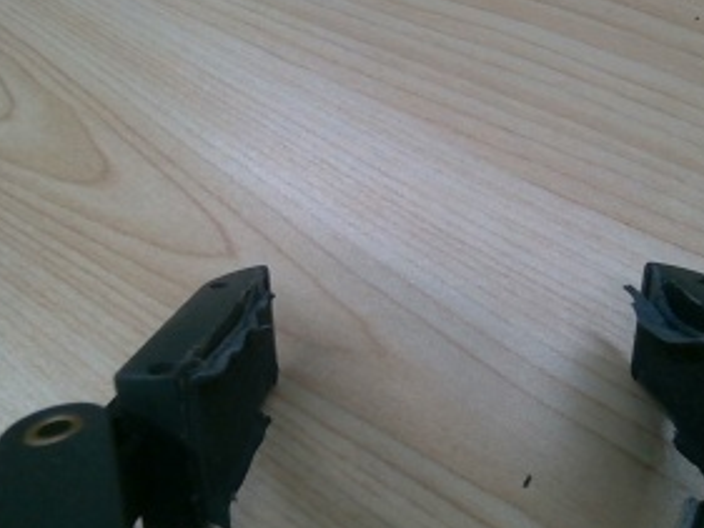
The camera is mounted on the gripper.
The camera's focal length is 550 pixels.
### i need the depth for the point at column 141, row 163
138mm

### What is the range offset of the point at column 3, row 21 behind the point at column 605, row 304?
62mm

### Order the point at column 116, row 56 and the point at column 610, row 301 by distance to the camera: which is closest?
the point at column 610, row 301

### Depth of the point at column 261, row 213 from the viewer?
127mm

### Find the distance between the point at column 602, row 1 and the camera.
155mm

